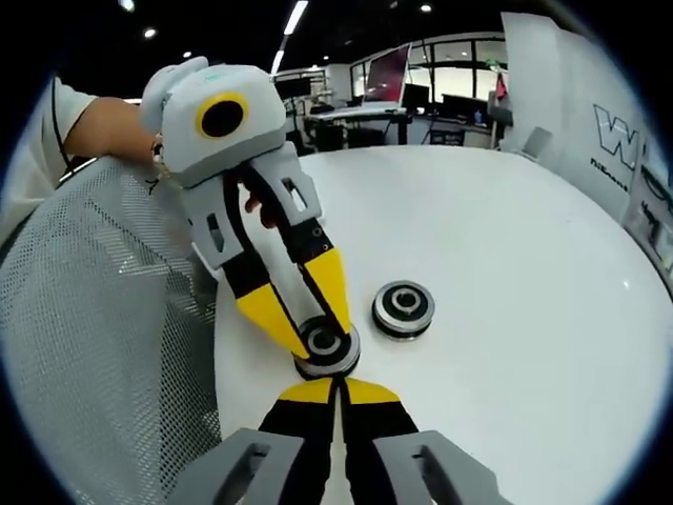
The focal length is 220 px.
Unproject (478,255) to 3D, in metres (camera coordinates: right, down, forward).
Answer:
(0.147, -0.015, 0.200)

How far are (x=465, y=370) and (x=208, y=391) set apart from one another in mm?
184

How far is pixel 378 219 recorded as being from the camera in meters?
0.259

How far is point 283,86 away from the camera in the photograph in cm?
240.4

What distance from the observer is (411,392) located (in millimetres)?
115

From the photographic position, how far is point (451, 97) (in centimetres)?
208.1

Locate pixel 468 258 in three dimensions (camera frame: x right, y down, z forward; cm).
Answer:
(13.1, -1.1, 19.8)

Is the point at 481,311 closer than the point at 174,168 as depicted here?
No

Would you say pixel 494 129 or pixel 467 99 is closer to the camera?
pixel 494 129

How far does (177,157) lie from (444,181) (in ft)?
1.316

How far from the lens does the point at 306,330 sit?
13.6 centimetres

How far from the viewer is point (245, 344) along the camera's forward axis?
14.8cm

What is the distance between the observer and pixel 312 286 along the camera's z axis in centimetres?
13.0

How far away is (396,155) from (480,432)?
56.5 cm

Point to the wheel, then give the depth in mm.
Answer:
(327,345), 125 mm

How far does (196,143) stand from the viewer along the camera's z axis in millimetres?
87

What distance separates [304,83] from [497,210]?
352.8 centimetres

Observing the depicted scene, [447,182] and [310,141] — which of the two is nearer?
[447,182]
